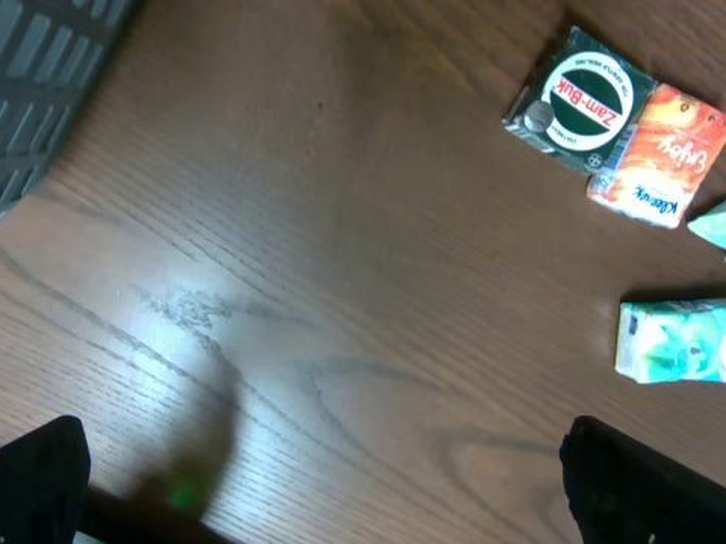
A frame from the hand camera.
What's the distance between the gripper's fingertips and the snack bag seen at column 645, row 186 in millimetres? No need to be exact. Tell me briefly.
About 293 millimetres.
